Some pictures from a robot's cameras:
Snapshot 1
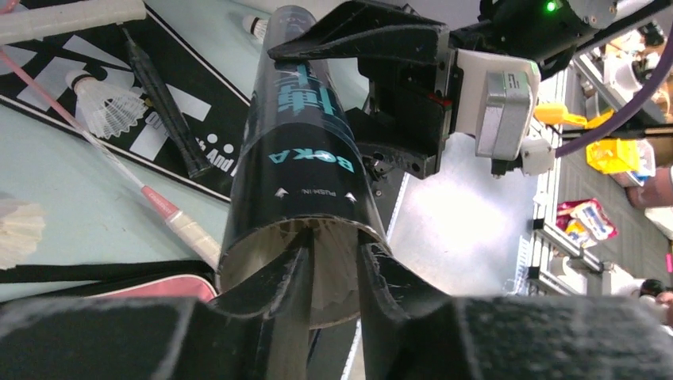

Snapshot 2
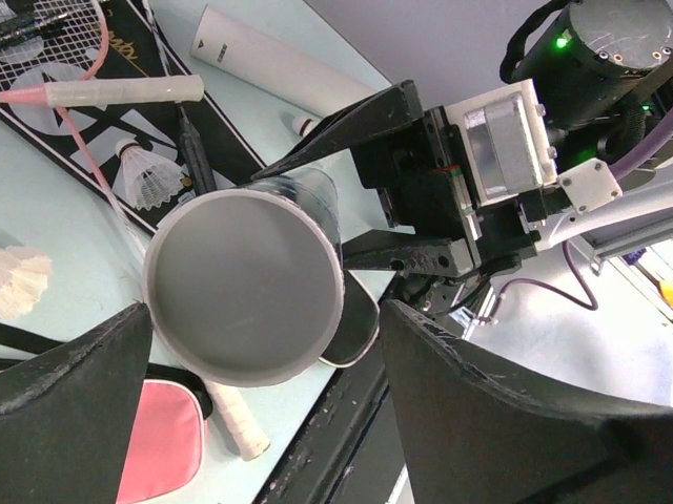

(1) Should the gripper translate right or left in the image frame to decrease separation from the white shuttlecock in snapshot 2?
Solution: Left
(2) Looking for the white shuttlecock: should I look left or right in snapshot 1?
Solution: Left
